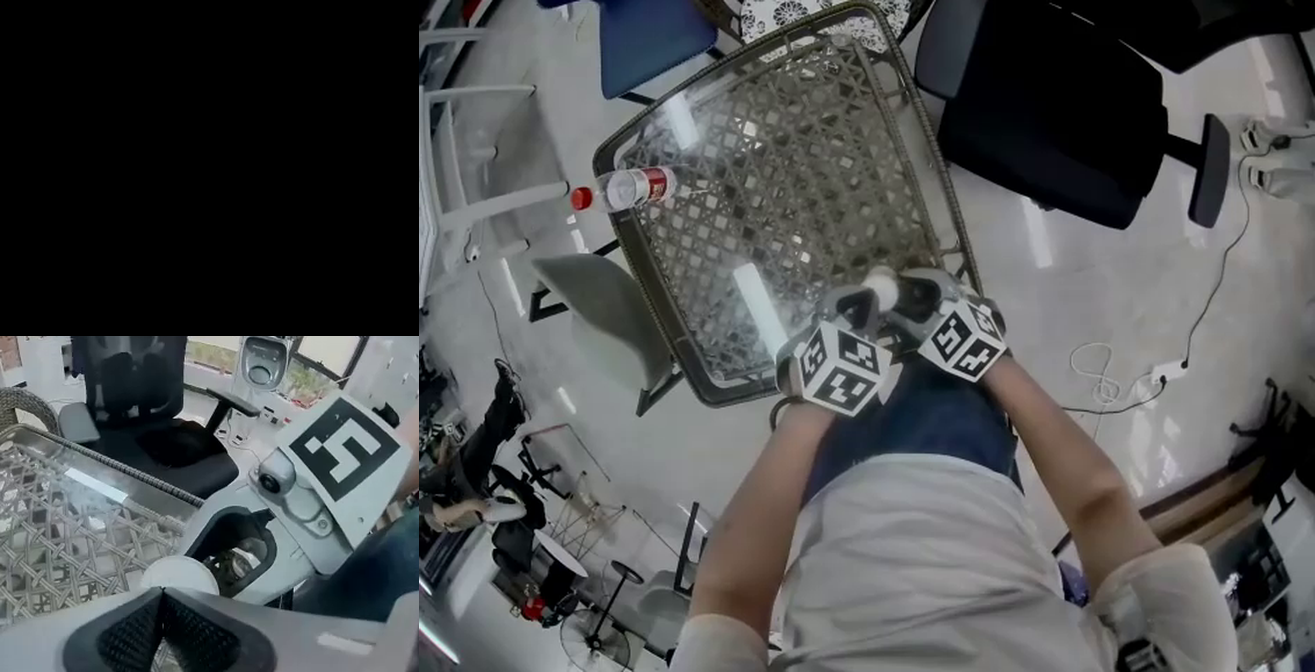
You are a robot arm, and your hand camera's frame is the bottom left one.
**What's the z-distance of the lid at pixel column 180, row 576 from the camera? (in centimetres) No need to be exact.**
approx. 13 cm

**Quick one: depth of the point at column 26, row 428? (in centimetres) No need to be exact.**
approx. 22 cm

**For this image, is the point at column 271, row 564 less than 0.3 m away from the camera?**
yes

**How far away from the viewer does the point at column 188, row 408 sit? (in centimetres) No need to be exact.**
approx. 220 cm

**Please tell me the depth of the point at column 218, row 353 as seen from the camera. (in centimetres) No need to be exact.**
approx. 230 cm

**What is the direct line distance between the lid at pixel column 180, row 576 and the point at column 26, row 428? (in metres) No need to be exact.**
approx. 0.44 m

